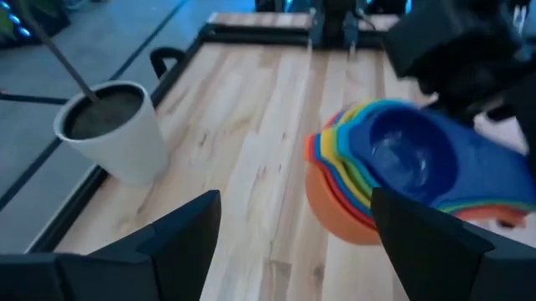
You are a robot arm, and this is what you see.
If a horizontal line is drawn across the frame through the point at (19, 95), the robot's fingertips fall below it.
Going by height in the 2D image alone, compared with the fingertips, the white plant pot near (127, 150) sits higher.
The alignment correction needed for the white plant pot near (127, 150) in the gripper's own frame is 22.6 cm left and 8.1 cm down.
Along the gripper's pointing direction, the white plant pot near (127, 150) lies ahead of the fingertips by 28.6 cm.
